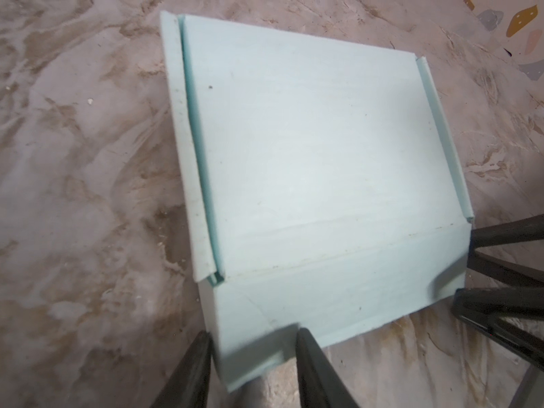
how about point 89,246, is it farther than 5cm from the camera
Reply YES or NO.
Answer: YES
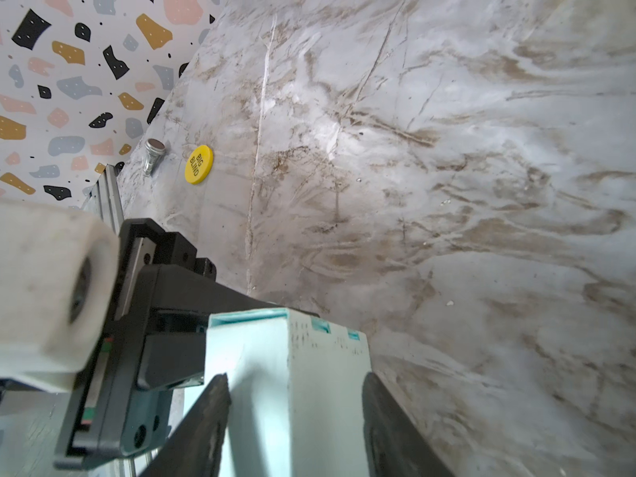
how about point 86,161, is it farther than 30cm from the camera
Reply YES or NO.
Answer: YES
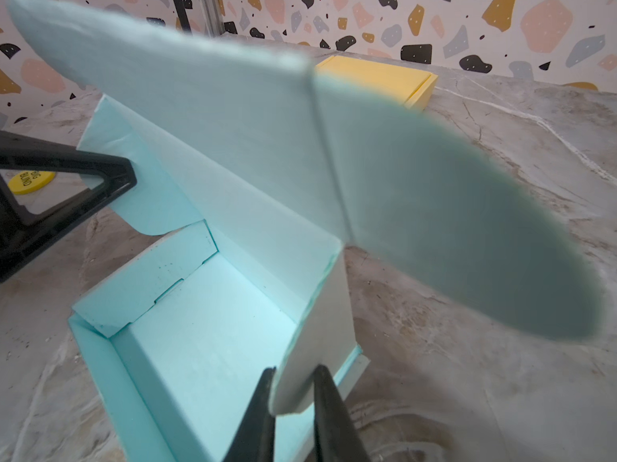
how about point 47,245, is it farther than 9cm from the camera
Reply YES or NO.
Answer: YES
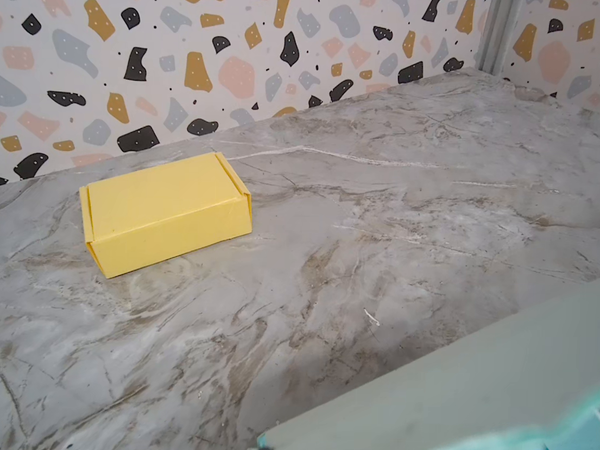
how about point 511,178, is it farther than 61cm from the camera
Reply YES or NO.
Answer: NO
